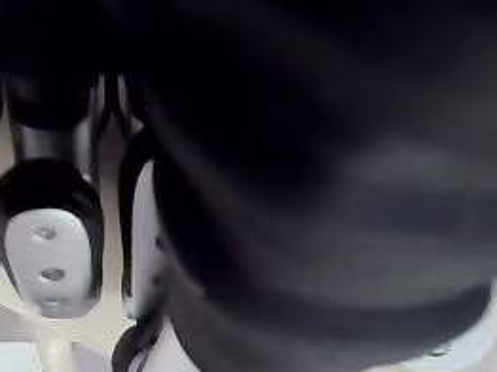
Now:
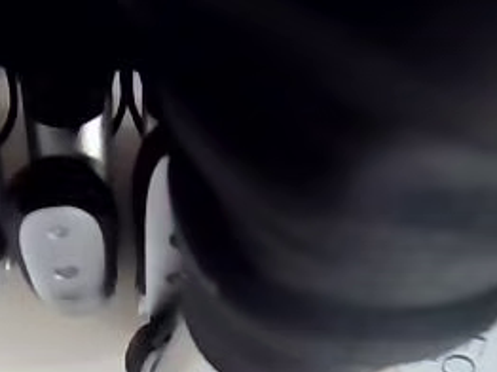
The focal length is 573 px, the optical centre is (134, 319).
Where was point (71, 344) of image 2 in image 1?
hidden
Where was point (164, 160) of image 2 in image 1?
on the gripper
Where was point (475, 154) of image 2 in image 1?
on the gripper
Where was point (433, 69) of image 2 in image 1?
on the gripper
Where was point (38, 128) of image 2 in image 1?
on the gripper
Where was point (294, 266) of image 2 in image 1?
on the gripper
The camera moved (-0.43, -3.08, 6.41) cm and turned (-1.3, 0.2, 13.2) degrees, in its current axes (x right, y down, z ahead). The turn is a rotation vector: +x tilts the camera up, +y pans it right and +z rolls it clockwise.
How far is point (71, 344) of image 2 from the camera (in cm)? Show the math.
In image 1: hidden, so can't triangulate
Estimated depth ≈ 13.4 cm
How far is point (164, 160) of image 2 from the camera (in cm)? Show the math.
In image 1: it moves with the camera, so can't triangulate
Estimated depth ≈ 8.0 cm
